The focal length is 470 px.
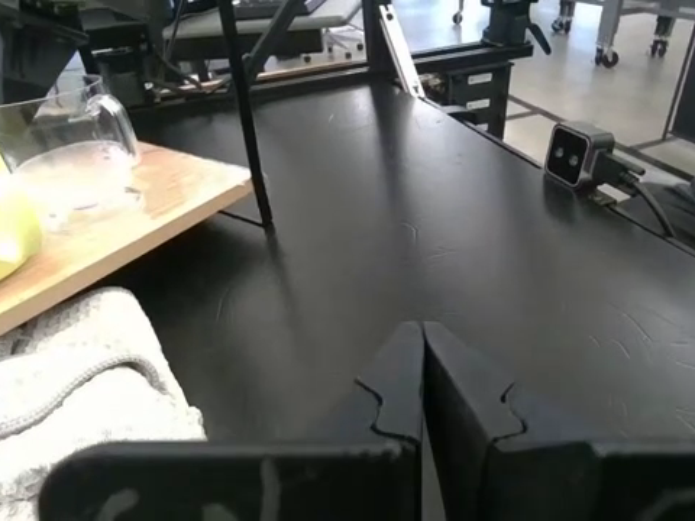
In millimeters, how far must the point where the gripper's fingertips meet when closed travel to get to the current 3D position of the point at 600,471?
74

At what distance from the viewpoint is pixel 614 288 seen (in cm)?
29.2

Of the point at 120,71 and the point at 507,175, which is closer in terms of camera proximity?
the point at 507,175

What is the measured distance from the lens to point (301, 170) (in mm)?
487

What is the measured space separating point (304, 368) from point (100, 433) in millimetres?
104

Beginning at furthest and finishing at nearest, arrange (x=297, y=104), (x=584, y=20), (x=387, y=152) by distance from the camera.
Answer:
(x=584, y=20), (x=297, y=104), (x=387, y=152)

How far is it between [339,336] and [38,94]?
0.838 feet

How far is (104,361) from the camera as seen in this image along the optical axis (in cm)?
24.5

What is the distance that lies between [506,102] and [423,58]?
0.179 metres

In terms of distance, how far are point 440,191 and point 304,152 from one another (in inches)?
7.02

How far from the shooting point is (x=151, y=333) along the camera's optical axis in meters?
0.285

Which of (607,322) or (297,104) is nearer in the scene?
(607,322)

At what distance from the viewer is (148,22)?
64.0cm

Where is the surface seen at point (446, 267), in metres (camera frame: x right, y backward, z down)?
(0.071, -0.330, 0.005)

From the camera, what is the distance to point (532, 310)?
28.5cm

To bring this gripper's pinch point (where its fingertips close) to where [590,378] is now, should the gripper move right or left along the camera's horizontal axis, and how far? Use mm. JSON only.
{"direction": "right", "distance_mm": 111}

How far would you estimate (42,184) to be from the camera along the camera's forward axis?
33.1cm

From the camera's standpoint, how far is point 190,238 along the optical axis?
398mm

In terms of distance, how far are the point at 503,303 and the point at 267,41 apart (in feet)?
1.857

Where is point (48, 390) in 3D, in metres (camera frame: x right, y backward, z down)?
(-0.144, -0.234, 0.063)

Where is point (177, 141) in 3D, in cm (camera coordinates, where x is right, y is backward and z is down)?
(-20.9, -59.4, -14.7)

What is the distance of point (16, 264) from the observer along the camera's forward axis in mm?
286

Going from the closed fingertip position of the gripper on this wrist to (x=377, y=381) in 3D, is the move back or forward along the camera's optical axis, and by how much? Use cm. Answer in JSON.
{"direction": "back", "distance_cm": 3.4}

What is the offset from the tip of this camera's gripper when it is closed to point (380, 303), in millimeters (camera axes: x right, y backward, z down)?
(4, -197, 8)

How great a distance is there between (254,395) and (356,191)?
234 millimetres

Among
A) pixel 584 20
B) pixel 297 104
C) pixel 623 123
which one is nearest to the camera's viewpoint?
pixel 297 104

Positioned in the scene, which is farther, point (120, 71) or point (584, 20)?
point (584, 20)
